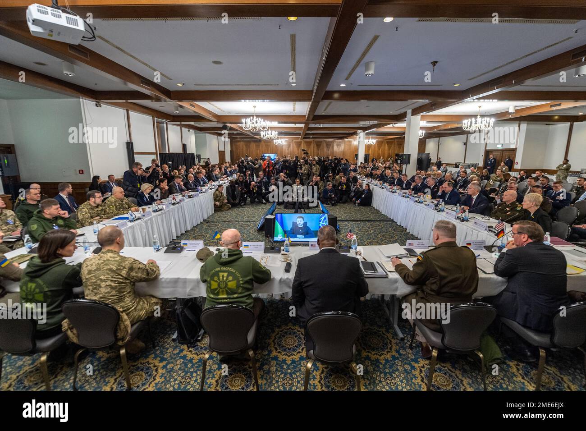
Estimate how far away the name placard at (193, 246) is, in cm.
318.2
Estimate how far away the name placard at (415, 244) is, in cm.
324.6
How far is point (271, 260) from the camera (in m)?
2.80
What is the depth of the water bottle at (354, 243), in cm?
301.0
